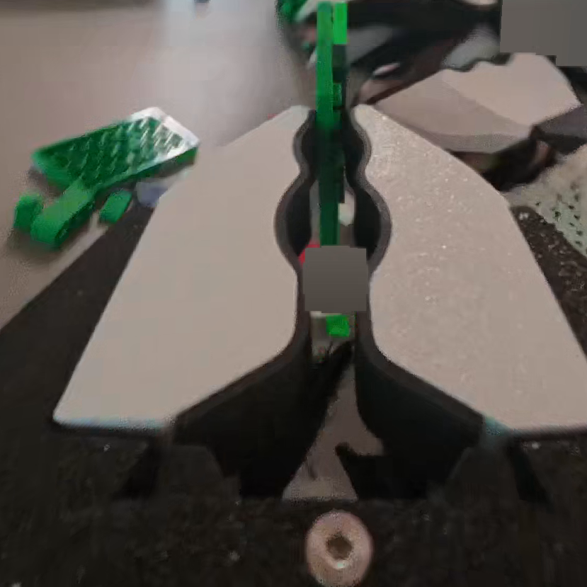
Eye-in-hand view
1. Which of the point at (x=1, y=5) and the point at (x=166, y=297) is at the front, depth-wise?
the point at (x=166, y=297)
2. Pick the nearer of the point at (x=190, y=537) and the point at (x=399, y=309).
the point at (x=190, y=537)
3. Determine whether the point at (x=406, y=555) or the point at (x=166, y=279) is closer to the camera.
the point at (x=406, y=555)
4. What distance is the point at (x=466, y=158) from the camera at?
180 mm
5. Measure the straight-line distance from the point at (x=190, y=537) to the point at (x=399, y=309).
37 mm
